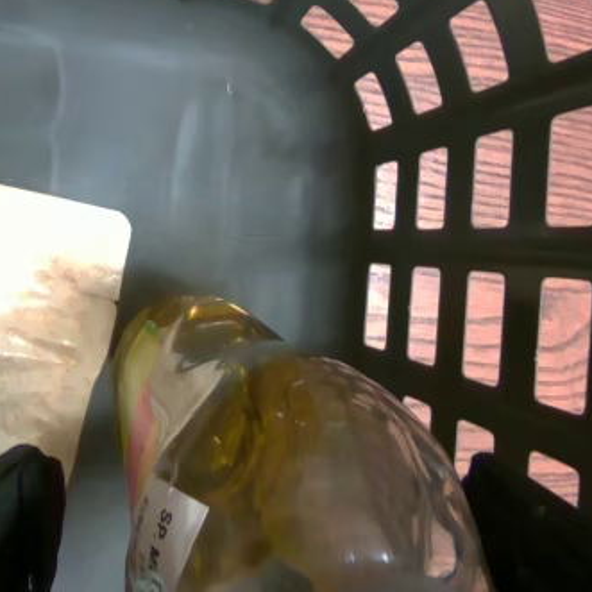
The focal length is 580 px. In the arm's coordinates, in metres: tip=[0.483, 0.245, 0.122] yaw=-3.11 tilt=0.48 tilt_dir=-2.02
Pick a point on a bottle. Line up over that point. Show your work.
Bottle: at (297, 494)
Going straight down, the gripper lands at: (247, 477)
Error right in the picture ≈ 0.000 m
Error up in the picture ≈ 0.007 m (measured parallel to the ground, though from here the point appears below the landing spot)
Picture right, in the arm's axes = (cos(yaw), sin(yaw)) = (cos(-3.11), sin(-3.11)) = (-1.000, -0.032)
Picture up, in the arm's axes = (-sin(yaw), cos(yaw)) = (0.032, -1.000)
Move = error right × picture right + error up × picture up = 0.000 × (-1.000, -0.032) + 0.007 × (0.032, -1.000) = (0.000, -0.007) m
New position = tip + move = (0.483, 0.245) + (0.000, -0.007) = (0.483, 0.238) m
Distance to move = √(0.000² + (-0.007)²) = 0.007 m
Lined up to begin with (within 0.02 m)? 0.007 < 0.02, so yes
